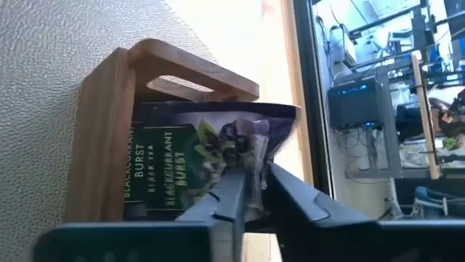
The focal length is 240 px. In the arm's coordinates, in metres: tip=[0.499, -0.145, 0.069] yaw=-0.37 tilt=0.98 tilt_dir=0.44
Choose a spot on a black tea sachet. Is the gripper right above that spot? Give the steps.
Black tea sachet: at (182, 157)
Where the gripper would land: (175, 180)
Offset right in the image ≈ -0.027 m, after correcting for the viewing angle (in raw pixels, the point is right of the landing spot)
Offset up in the image ≈ 0.006 m
Image right, in the arm's axes = (cos(yaw), sin(yaw)) = (cos(-0.37), sin(-0.37)) = (0.932, -0.362)
Image up, in the arm's axes = (-sin(yaw), cos(yaw)) = (0.362, 0.932)
Move = offset right × image right + offset up × image up = -0.027 × (0.932, -0.362) + 0.006 × (0.362, 0.932) = (-0.023, 0.015) m
Goal = tip + move = (0.499, -0.145) + (-0.023, 0.015) = (0.476, -0.130) m
Distance to move = √((-0.023)² + 0.015²) = 0.027 m
Lined up (within 0.02 m)? 0.027 ≥ 0.02, so no
